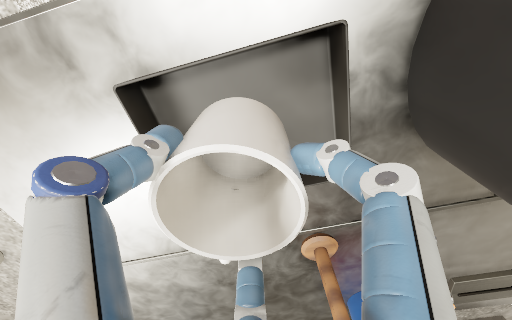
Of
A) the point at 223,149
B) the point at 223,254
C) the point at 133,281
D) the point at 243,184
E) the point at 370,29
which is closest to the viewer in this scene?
the point at 223,149

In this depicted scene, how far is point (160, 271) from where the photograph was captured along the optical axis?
1.492 ft

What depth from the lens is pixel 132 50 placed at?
0.796 ft

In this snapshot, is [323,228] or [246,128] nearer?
[246,128]

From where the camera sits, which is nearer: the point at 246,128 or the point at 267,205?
the point at 246,128

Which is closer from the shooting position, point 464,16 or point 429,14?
point 464,16

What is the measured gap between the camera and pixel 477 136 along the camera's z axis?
0.18 meters

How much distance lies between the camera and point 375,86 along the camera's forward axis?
0.868ft

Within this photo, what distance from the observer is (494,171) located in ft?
0.59

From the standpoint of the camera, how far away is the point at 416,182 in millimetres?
66

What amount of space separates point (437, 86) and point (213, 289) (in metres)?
0.55

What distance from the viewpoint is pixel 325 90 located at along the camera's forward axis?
264 mm

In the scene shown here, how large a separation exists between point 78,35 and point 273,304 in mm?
632

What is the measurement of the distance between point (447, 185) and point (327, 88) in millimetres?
274

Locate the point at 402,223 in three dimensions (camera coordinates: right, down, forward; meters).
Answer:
(0.041, 0.018, 0.058)

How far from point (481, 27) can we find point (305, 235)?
1.160 feet

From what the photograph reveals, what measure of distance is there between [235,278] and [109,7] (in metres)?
0.51

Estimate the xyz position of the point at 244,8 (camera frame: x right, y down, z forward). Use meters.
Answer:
(-0.012, -0.162, 0.224)

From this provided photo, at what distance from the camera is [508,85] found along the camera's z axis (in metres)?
0.15

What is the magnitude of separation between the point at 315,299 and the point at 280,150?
0.56 metres

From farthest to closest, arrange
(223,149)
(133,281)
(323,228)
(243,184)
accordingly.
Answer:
(133,281) > (323,228) > (243,184) > (223,149)

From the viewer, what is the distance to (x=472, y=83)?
0.17m

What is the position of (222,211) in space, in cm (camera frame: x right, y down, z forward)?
(-2.6, 4.1, 16.5)
